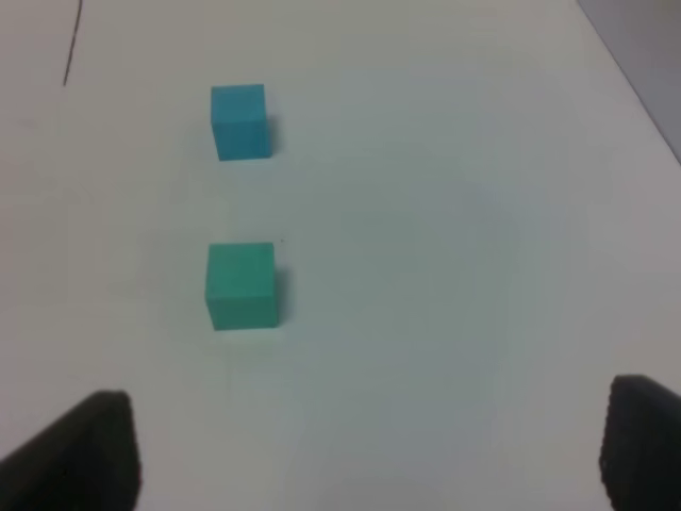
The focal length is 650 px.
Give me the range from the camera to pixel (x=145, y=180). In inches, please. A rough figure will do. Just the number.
19
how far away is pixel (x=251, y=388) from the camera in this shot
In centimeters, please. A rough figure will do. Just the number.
39
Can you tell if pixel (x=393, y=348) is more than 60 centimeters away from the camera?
no
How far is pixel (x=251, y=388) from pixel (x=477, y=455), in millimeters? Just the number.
136
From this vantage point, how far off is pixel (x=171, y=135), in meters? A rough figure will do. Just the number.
0.53
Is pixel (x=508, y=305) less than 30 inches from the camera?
yes
